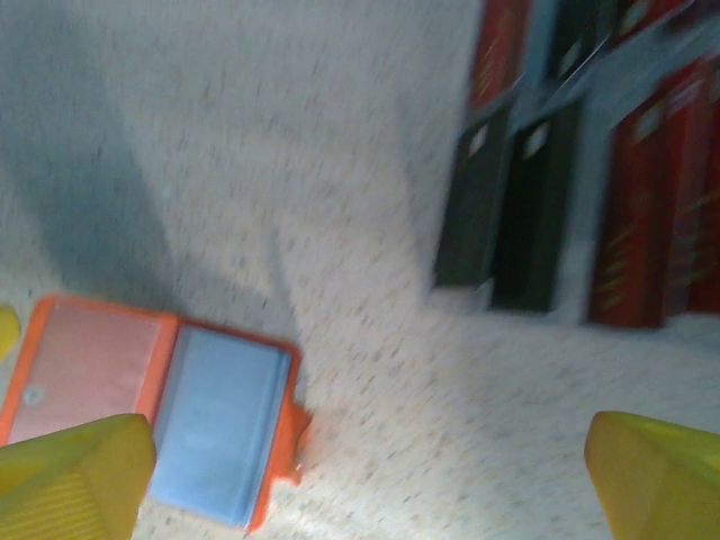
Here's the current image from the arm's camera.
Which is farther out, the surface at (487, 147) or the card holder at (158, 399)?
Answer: The card holder at (158, 399)
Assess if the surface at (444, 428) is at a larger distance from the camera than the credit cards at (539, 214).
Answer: Yes
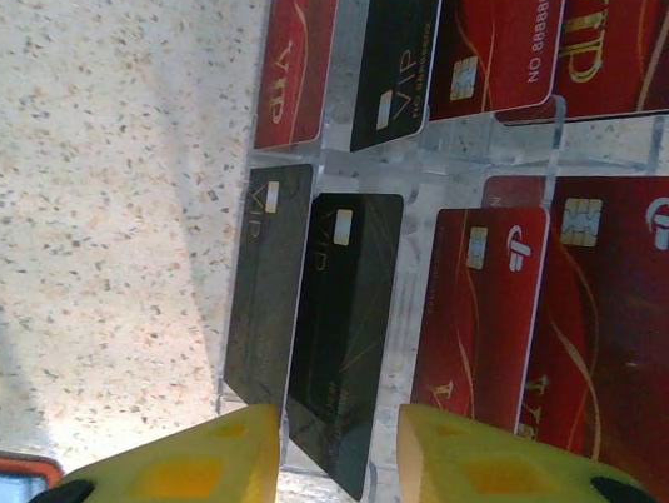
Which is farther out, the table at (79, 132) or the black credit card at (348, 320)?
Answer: The table
